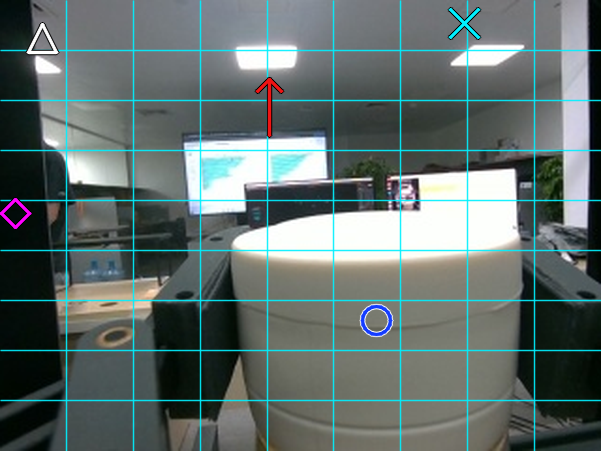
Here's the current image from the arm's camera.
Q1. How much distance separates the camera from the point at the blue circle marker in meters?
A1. Approximately 0.06 m.

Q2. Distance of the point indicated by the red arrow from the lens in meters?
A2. Around 4.52 m.

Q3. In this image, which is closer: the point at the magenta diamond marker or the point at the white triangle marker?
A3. The point at the magenta diamond marker is the nearer one.

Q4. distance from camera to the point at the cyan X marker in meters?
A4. Roughly 3.32 m from the viewpoint.

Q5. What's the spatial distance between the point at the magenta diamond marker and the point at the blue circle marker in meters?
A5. My estimate is 1.28 m.

